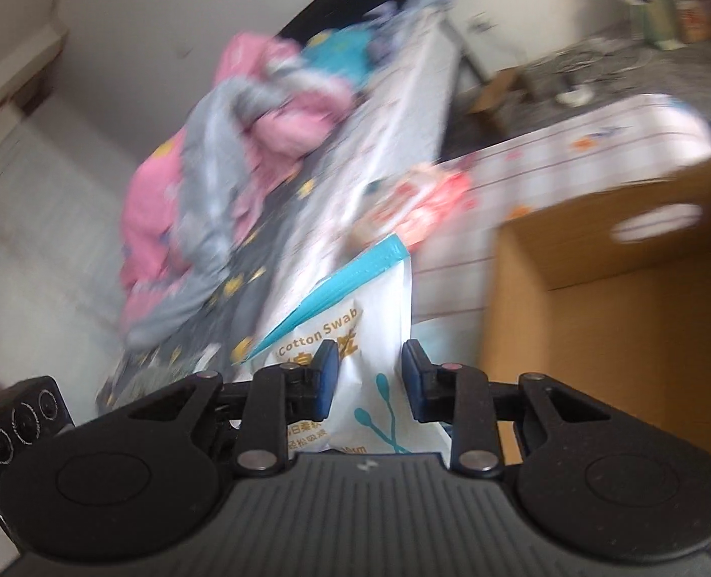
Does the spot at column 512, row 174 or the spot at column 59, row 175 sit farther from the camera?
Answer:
spot at column 59, row 175
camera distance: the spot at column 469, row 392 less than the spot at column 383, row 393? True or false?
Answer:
True
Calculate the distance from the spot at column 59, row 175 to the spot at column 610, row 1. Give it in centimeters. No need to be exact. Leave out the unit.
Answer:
411
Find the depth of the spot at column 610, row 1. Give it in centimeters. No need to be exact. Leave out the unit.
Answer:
104
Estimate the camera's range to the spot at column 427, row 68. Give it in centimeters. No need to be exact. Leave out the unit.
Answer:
117
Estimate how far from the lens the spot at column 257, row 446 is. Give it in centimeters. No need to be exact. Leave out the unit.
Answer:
6
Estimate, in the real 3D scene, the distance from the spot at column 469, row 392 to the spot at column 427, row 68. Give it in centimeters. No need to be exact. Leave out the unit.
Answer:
138
